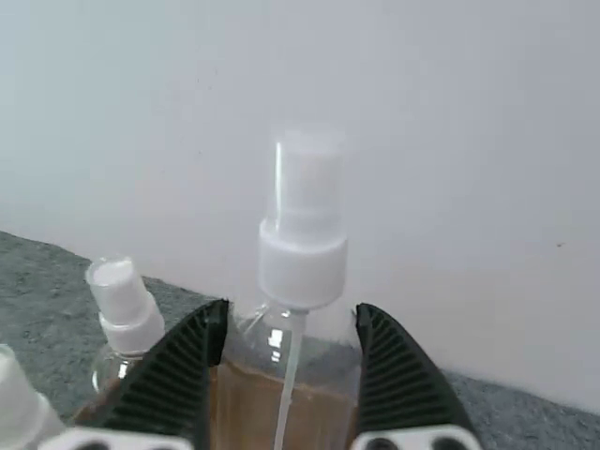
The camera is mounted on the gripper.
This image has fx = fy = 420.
> Depth estimate for the point at (365, 168), please. Use cm.
29.8 centimetres
> How far from the camera would you say the white wall at (450, 141) is, in cm?
27.5 centimetres
> Give me the range from the camera to the point at (498, 37). Use cm.
24.3 centimetres
